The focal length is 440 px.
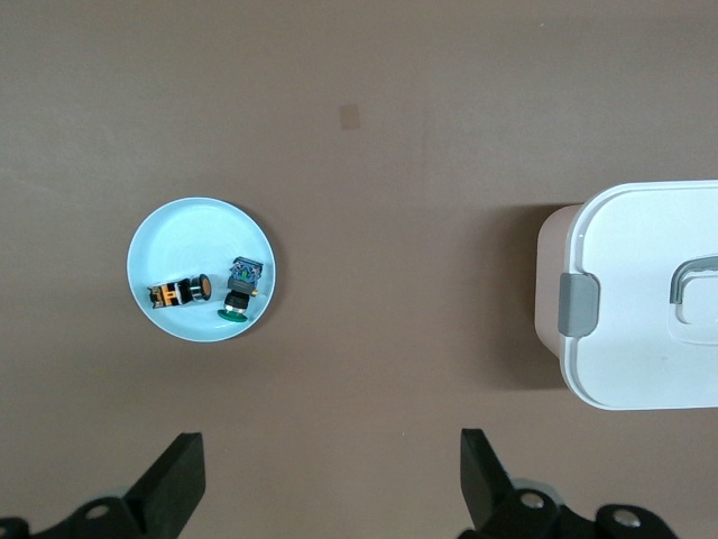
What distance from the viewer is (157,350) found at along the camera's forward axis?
1.897 ft

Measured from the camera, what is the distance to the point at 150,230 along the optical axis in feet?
1.794

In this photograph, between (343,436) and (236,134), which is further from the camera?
(343,436)

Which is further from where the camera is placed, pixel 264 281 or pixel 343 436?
pixel 343 436

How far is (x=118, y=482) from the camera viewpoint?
0.605m

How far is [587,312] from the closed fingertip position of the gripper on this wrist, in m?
0.355

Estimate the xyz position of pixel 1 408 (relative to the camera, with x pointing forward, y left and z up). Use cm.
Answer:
(58.2, 48.7, -18.0)

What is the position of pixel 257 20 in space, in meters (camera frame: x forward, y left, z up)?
(0.521, 0.128, 0.306)

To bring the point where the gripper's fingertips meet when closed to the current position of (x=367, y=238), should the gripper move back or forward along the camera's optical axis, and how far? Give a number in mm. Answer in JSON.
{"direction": "forward", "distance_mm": 402}

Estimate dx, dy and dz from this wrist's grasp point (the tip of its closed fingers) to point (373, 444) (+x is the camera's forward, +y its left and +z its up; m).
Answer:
(0.447, -0.025, -0.177)

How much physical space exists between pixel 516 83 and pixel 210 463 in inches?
25.68

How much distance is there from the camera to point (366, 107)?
54.2cm

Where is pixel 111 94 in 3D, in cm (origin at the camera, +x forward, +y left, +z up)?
(52.8, 30.8, 22.0)

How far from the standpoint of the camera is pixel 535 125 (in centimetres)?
55.3

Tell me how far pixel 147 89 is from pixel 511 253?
0.504m

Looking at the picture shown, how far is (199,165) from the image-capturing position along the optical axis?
0.545m

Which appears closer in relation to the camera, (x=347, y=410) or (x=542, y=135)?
(x=542, y=135)

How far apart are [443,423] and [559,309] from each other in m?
0.255

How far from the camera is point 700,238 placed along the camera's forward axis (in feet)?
1.397

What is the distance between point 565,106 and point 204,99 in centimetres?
45.5

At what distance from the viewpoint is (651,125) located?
0.558 metres

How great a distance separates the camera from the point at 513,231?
573mm

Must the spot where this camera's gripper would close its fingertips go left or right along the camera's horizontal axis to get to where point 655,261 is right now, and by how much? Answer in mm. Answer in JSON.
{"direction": "right", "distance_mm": 300}

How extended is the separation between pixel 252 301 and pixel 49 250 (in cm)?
26.8

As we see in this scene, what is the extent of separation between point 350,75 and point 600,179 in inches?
13.79
